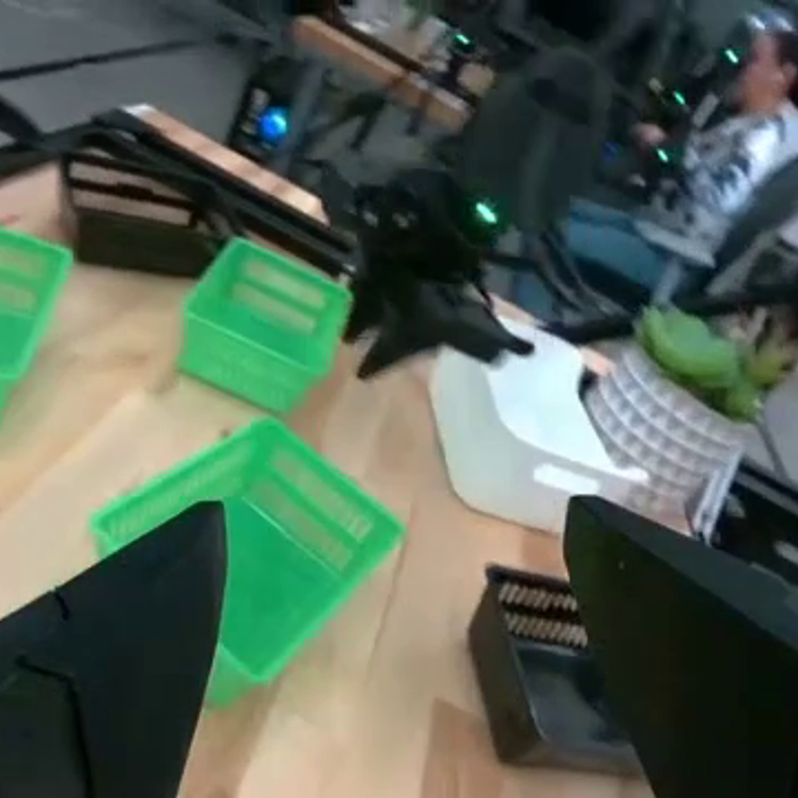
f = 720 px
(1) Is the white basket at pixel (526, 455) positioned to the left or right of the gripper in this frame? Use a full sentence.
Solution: The lateral correction needed for the white basket at pixel (526, 455) is to the right.
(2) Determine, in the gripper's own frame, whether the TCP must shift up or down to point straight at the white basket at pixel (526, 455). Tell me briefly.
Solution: Shift down.
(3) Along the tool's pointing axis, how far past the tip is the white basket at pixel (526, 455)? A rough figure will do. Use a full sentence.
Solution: The axial distance from the jaws to the white basket at pixel (526, 455) is 0.39 meters.
